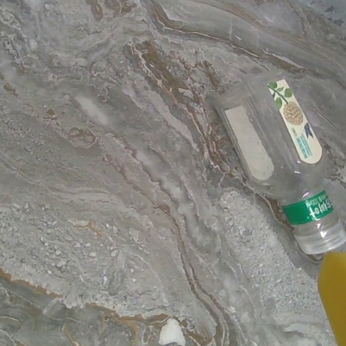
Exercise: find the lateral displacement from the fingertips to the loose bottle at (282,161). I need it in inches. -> 4.2 in right
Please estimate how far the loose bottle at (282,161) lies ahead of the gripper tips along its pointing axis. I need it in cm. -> 17.7 cm
